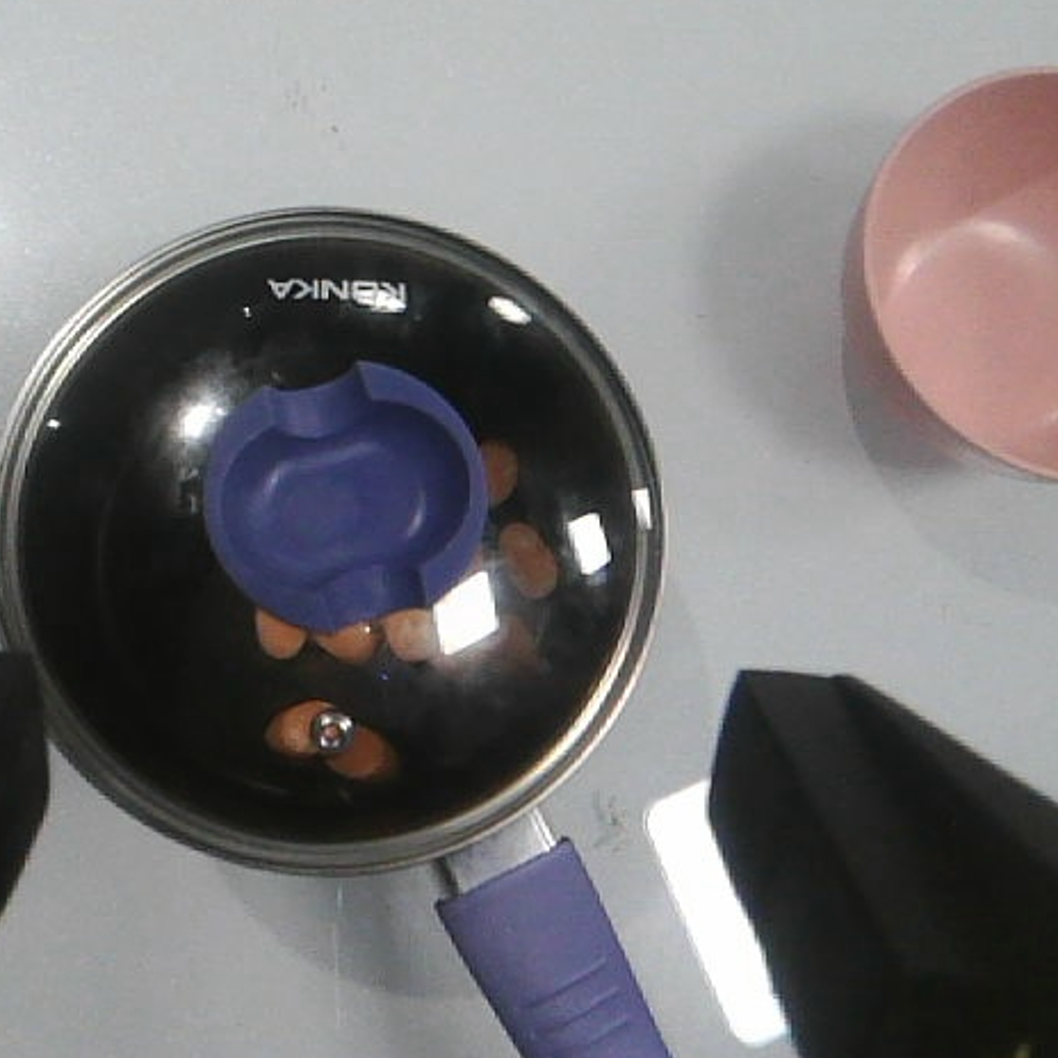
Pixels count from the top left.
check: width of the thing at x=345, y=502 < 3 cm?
No.
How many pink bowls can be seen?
One
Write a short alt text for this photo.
Lidded pan on a grey surface beside a pink bowl
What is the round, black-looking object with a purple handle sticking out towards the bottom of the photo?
It is a pan with a clear lid on it.
